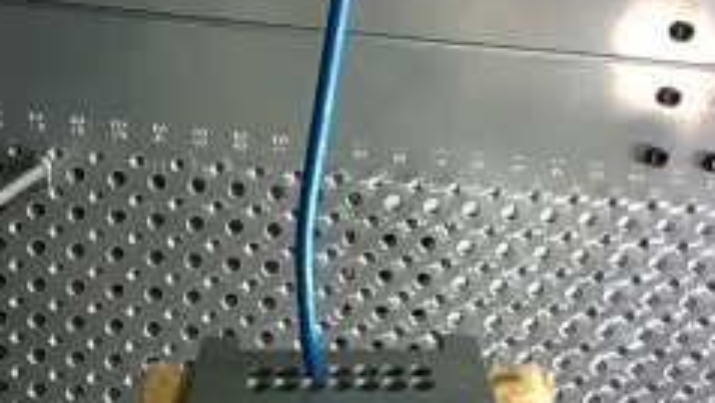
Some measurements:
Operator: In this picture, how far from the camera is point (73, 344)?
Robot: 47.2 cm
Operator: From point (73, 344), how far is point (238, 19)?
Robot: 19.1 cm
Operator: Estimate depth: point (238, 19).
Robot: 43.7 cm
